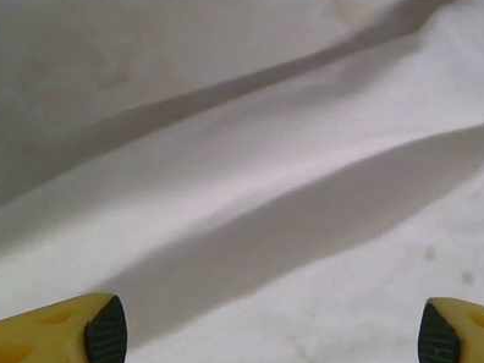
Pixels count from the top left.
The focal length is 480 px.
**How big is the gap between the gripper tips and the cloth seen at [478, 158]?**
~17.0 cm

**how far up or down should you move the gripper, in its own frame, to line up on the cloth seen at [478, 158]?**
3.4 cm down

